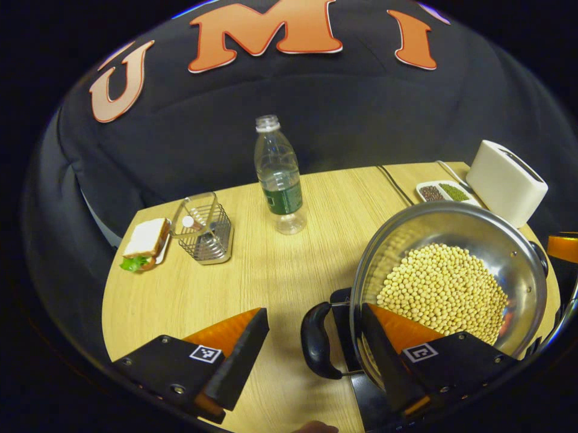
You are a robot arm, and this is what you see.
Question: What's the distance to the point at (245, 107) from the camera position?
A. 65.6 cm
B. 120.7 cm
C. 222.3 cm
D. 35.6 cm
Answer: D

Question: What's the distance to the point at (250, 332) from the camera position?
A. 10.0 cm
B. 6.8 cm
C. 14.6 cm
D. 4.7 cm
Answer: A

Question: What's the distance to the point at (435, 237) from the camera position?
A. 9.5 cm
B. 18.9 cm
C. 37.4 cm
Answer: B

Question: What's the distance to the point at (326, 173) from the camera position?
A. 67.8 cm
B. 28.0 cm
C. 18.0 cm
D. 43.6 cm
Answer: D

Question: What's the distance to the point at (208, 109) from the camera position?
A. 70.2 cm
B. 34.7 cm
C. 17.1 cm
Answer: B

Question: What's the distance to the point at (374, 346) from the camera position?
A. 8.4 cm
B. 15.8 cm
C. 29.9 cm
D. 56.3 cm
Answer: A

